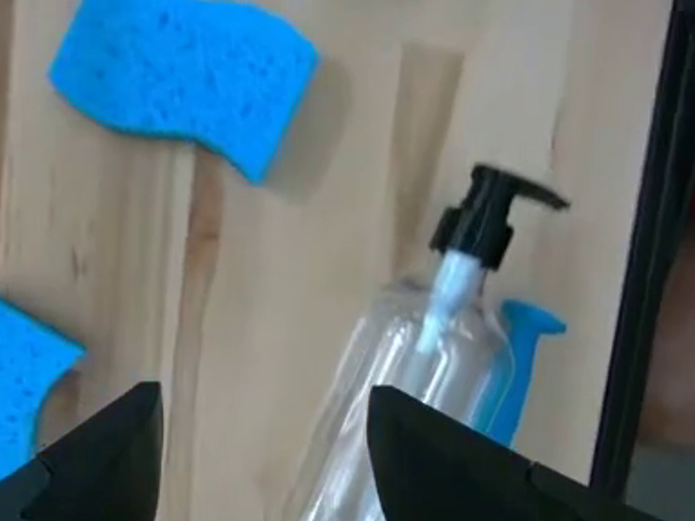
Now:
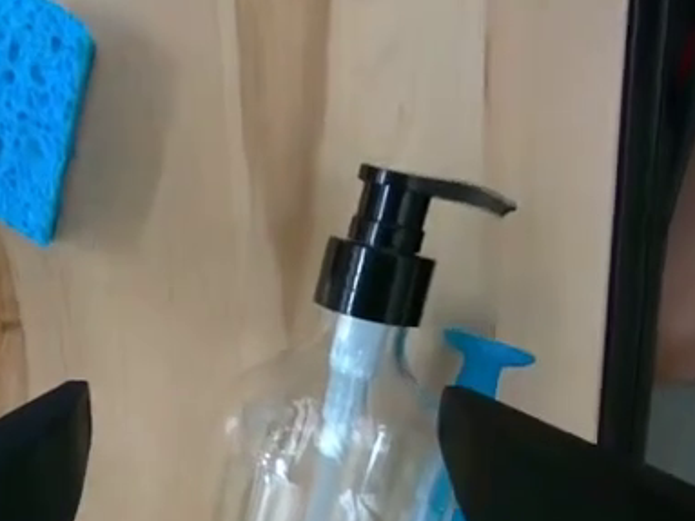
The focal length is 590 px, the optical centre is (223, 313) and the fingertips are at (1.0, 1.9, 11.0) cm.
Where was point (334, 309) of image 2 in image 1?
[442, 251]
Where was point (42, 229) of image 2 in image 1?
[259, 171]
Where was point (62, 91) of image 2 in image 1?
[295, 86]
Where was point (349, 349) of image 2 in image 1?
[447, 280]
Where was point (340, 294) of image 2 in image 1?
[449, 241]
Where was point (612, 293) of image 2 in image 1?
[623, 301]
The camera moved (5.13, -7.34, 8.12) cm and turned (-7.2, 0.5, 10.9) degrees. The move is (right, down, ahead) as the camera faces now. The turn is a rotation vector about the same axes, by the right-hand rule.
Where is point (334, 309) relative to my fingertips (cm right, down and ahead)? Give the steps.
Match in image 1: (442, 251)
Lens distortion: small
Corrected for the turn = (442, 251) rotated by (7.2, -0.5, -10.9) degrees = (419, 134)
Shift in y = 134 - 309 = -175 px
Pixels from centre = 134 - 313 = -179 px
Depth = (focal length * move down - pixels from centre * move ahead) / shift = (590 * (-7.34) - (-179) * 8.12) / (-175) = (-4330.6 - (-1453.48)) / (-175) = -2877.12 / (-175) = 16.4 cm
Right of the camera = (x - centre x) * depth / focal length = (334 - 223) * 16.4 / 590 = 3.1 cm
Down from the camera = (y - centre y) * depth / focal length = (309 - 313) * 16.4 / 590 = -0.1 cm
From the fingertips = (right, down, depth) - fingertips = (3.1, -0.1, 16.4) - (1.0, 1.9, 11.0) = (2.1, -2.0, 5.4) cm
Would the fingertips close on that exact spot? no
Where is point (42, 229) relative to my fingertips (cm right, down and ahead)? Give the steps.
Match in image 1: (259, 171)
Lens distortion: small
Corrected for the turn = (259, 171) rotated by (7.2, -0.5, -10.9) degrees = (219, 86)
Shift in x = 219 - 42 = 177 px
Pixels from centre = 219 - 223 = -4 px
Depth = (focal length * move right - pixels from centre * move ahead) / shift = (590 * 5.13 - (-4) * 8.12) / 177 = (3026.7 - (-32.48)) / 177 = 3059.18 / 177 = 17.3 cm
Right of the camera = (x - centre x) * depth / focal length = (42 - 223) * 17.3 / 590 = -5.3 cm
Down from the camera = (y - centre y) * depth / focal length = (229 - 313) * 17.3 / 590 = -2.5 cm
From the fingertips = (right, down, depth) - fingertips = (-5.3, -2.5, 17.3) - (1.0, 1.9, 11.0) = (-6.3, -4.4, 6.3) cm
Would the fingertips close on that exact spot? no
